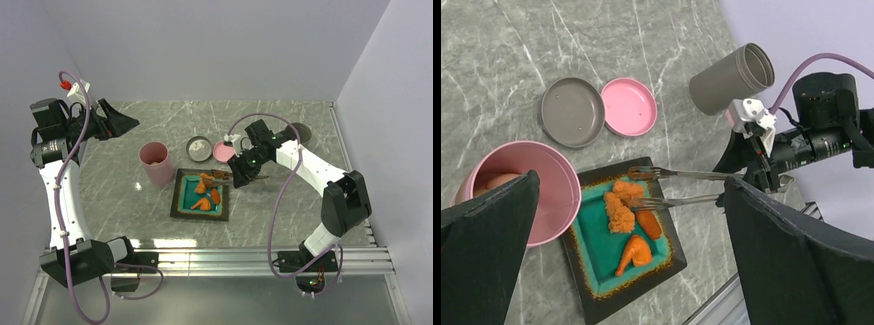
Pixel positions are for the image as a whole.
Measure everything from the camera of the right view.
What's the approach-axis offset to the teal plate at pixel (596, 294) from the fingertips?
4 centimeters.
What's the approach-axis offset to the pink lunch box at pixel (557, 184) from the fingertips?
12 centimeters.
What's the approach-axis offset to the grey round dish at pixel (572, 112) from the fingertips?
29 centimeters.
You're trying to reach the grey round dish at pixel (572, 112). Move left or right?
Left.
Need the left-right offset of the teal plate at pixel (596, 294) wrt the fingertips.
Left: 6 centimeters.
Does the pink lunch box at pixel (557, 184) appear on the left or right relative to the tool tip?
Left.
